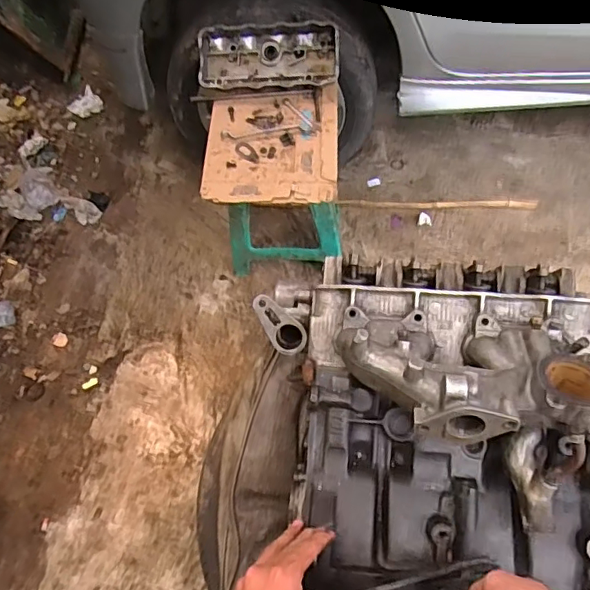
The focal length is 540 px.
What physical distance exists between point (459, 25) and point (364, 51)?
225 millimetres

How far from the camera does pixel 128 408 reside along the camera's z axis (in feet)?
4.515

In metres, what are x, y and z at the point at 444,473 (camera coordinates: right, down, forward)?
(0.161, 0.192, 0.575)

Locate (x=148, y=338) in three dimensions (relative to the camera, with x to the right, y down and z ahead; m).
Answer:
(-0.399, 0.117, 1.460)

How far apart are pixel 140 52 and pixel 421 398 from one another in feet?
3.918

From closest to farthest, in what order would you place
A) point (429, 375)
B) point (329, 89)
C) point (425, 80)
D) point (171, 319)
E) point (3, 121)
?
point (429, 375) → point (329, 89) → point (425, 80) → point (171, 319) → point (3, 121)

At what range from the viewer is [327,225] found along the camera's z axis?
134.5 cm

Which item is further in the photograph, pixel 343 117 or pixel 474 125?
pixel 474 125

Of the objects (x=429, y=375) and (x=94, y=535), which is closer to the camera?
(x=429, y=375)

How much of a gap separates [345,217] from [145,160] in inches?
26.16

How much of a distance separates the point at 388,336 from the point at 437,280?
12.5cm

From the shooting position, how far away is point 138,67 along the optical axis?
1356 mm

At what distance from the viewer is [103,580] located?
118.7cm

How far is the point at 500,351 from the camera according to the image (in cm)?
55.0

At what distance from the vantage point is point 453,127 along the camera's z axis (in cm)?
176.7

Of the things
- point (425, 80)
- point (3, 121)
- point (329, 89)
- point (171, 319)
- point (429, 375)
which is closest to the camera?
point (429, 375)

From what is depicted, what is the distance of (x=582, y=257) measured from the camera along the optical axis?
151.6 cm

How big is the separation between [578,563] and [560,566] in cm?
1.7

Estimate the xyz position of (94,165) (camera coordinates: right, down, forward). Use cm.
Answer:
(-63.3, -40.8, 169.3)

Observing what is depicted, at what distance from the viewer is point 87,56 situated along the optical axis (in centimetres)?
183.7

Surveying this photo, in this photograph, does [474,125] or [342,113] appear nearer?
[342,113]

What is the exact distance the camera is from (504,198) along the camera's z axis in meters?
1.608

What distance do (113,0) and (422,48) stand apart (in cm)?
72.4
